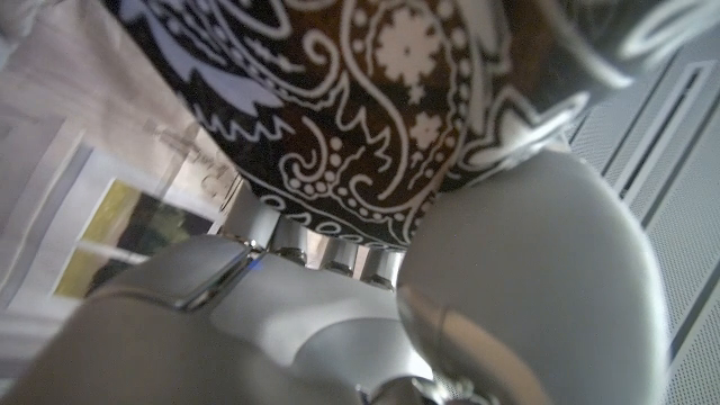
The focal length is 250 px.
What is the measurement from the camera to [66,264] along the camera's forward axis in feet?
1.039

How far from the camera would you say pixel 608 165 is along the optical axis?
113.4cm

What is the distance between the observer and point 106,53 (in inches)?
10.93

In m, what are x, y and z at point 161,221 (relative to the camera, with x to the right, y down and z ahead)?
(-0.285, 0.013, 0.351)

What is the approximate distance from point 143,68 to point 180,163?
105mm

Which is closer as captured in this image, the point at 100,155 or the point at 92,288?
the point at 100,155

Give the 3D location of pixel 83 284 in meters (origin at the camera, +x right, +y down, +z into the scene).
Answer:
(-0.371, 0.089, 0.331)

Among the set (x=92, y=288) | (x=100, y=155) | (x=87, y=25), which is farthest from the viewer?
(x=92, y=288)

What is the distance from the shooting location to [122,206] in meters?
0.325

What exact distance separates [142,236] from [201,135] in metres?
0.156

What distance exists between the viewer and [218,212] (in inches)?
14.81

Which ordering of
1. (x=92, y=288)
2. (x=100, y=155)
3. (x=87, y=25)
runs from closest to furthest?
(x=87, y=25) < (x=100, y=155) < (x=92, y=288)

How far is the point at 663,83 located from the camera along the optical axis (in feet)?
3.713

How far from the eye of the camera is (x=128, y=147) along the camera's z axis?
312 mm

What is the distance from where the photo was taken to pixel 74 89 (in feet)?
0.916

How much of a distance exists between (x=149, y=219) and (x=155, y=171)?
0.210 ft

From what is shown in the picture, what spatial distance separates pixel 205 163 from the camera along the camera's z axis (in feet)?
1.127

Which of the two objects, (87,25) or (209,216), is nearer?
(87,25)

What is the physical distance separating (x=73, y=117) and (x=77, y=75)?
0.042 meters

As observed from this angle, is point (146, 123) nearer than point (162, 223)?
Yes

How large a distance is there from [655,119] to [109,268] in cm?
182.5

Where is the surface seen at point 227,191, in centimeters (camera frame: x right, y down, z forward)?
(-20.0, -2.6, 36.5)

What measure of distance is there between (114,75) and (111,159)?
9.0 cm
